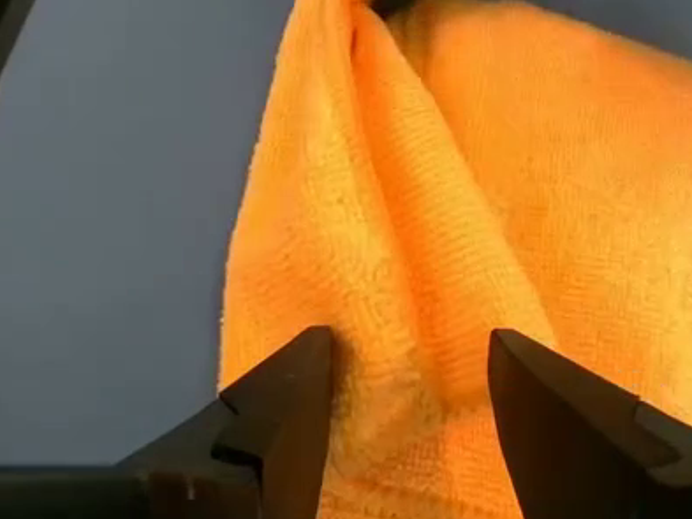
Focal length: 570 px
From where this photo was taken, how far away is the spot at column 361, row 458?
The depth of the spot at column 361, row 458 is 119 millimetres.
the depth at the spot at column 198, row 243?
By my estimate, the spot at column 198, row 243 is 156 millimetres from the camera.
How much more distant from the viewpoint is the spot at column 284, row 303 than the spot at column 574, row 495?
The depth of the spot at column 284, row 303 minus the depth of the spot at column 574, row 495 comes out to 54 millimetres.
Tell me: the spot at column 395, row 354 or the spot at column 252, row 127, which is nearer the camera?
When the spot at column 395, row 354 and the spot at column 252, row 127 are compared by distance to the camera, the closer is the spot at column 395, row 354.
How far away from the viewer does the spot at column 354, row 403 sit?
The z-distance from the camera to the spot at column 354, row 403 is 114 millimetres.
